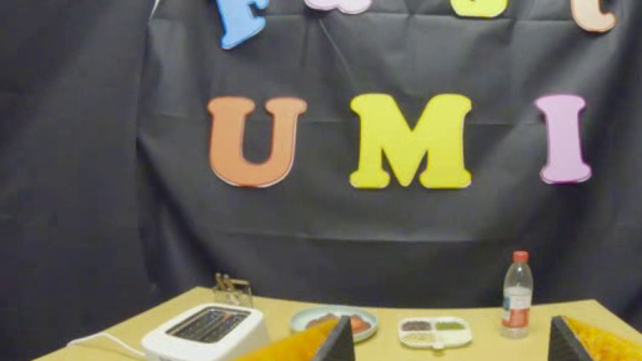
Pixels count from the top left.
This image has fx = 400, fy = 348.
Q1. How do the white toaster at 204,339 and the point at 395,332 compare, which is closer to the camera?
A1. the white toaster at 204,339

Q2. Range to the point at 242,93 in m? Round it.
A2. 1.26 m

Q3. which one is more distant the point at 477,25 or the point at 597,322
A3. the point at 477,25

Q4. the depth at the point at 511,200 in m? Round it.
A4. 1.05 m

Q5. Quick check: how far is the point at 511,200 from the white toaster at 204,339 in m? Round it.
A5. 0.92 m

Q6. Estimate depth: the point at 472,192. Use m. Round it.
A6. 1.09 m

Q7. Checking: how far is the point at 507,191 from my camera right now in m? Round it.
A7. 1.05 m

